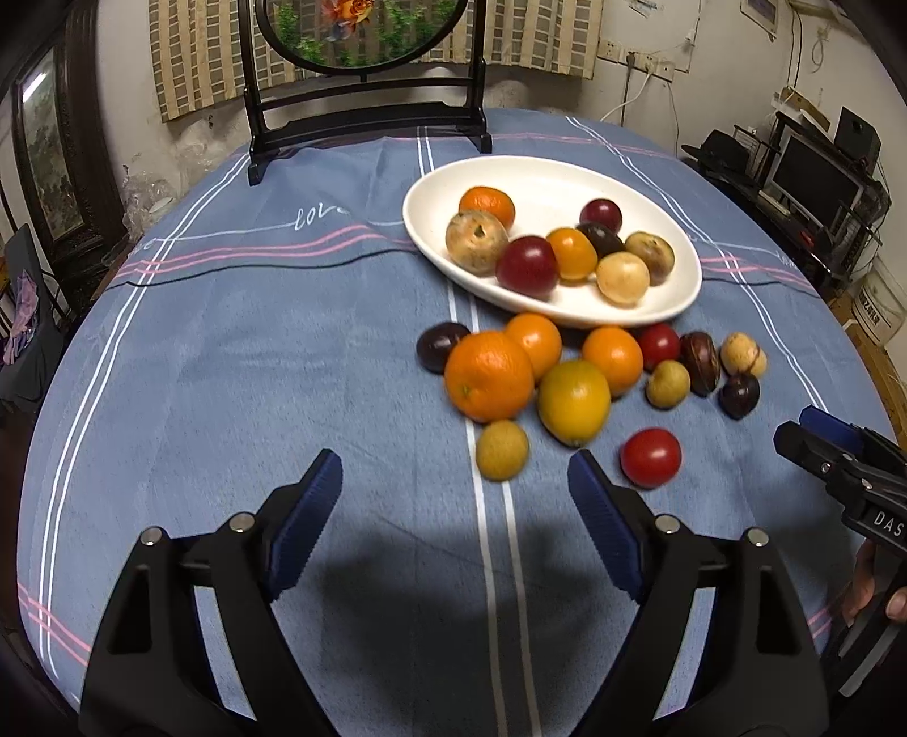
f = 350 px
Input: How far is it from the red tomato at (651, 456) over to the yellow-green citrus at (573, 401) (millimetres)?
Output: 48 mm
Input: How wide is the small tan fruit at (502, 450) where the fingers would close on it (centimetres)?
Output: 2.5 cm
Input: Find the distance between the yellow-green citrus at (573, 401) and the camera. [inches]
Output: 6.0 in
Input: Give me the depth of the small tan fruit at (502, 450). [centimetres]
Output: 14.8 cm
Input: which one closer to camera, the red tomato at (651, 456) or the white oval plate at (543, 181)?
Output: The red tomato
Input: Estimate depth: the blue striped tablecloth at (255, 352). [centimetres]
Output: 20.0 cm
